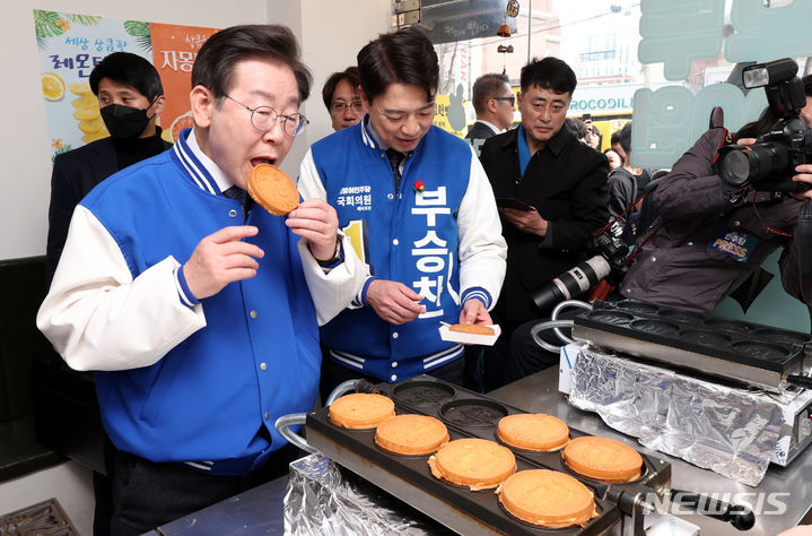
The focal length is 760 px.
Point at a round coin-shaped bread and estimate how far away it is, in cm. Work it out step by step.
Position in the image: (547, 499)
Endpoints: (497, 490), (595, 508)
Apparent size = √((595 − 497)² + (508 − 490)²) = 100 px
True size ≈ 12.4 cm
Distance = focal length × true size ÷ apparent size = 760 × 12.4 ÷ 100 = 94.2 cm
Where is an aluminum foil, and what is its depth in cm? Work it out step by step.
Position in the image: (680, 414)
Endpoints: (574, 373), (773, 448)
Apparent size = √((773 − 574)² + (448 − 373)²) = 213 px
True size ≈ 36.5 cm
Distance = focal length × true size ÷ apparent size = 760 × 36.5 ÷ 213 = 130.2 cm
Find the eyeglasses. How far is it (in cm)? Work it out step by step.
Position in the image: (271, 118)
Endpoints: (226, 97), (304, 128)
Apparent size = √((304 − 226)² + (128 − 97)²) = 84 px
True size ≈ 12.7 cm
Distance = focal length × true size ÷ apparent size = 760 × 12.7 ÷ 84 = 114.9 cm
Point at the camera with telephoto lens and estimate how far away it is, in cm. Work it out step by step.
Position in the image: (586, 273)
Endpoints: (535, 305), (627, 245)
Apparent size = √((627 − 535)² + (305 − 245)²) = 110 px
True size ≈ 26.6 cm
Distance = focal length × true size ÷ apparent size = 760 × 26.6 ÷ 110 = 183.8 cm
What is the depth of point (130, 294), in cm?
106.9
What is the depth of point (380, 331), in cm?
161.2
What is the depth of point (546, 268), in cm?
213.8
